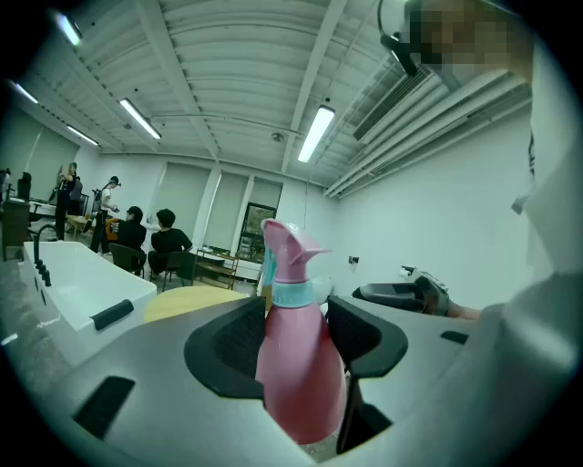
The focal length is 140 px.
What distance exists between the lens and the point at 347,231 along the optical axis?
108.57 inches

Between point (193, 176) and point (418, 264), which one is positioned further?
point (193, 176)

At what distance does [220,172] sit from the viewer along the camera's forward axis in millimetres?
3009

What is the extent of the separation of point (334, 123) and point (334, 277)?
2.755 metres

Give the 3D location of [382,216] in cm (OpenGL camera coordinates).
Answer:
(137.0, 23.1, -191.9)

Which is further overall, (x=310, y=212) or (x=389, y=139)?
(x=310, y=212)

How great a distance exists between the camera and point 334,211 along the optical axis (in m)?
3.423

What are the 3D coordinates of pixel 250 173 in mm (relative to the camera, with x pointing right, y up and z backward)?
(-1044, 1398, -3095)

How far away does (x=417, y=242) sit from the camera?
126.7 cm

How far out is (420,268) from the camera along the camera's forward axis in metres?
1.158

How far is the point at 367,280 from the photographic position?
190.3cm

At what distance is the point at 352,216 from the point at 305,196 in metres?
1.255

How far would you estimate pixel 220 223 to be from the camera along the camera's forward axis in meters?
3.031

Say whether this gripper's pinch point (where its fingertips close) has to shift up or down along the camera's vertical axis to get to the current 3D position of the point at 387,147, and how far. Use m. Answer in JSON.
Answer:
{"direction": "up", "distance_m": 1.133}

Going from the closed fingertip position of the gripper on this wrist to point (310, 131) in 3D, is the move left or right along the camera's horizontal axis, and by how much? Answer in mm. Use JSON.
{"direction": "right", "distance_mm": 195}

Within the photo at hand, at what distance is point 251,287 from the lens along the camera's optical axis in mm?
2589

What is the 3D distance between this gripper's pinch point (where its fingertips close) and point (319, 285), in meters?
2.607

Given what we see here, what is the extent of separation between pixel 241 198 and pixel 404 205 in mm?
3224

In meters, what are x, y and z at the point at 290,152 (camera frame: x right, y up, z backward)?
(-0.072, 1.407, -2.255)

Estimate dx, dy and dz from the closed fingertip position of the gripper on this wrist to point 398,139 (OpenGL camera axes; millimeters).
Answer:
(1239, 1159, -1107)

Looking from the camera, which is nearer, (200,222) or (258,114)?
(258,114)

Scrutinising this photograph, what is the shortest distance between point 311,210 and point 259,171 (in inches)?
63.07

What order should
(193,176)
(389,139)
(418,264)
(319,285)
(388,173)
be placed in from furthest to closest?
(193,176), (319,285), (388,173), (389,139), (418,264)

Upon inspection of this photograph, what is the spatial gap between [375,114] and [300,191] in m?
2.332

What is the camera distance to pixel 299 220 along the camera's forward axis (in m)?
3.248

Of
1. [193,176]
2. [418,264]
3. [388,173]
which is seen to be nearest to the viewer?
[418,264]

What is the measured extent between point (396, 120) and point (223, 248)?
385.5 cm
